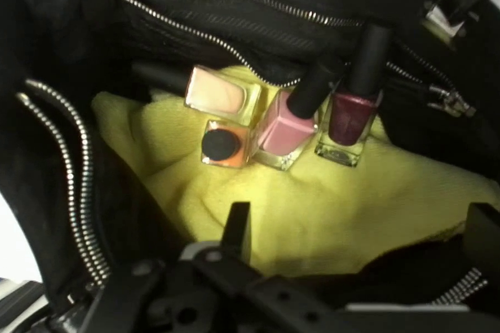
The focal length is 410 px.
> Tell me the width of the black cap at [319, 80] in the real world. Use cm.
1.7
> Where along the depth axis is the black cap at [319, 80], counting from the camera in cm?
21.7
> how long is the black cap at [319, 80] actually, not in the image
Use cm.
4.1
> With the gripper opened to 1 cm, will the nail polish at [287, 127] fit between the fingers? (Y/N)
N
